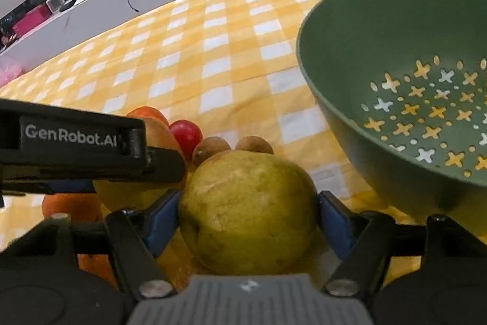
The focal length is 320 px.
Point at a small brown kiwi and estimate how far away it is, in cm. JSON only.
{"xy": [255, 140], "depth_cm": 20.5}
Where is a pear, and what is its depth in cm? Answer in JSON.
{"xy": [246, 205], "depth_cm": 11.2}
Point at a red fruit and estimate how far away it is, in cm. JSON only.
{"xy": [187, 132], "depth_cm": 23.4}
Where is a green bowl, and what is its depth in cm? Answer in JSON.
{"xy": [451, 82], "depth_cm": 21.3}
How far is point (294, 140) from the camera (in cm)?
22.4
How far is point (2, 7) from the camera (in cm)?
164.8
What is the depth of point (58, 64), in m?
0.528
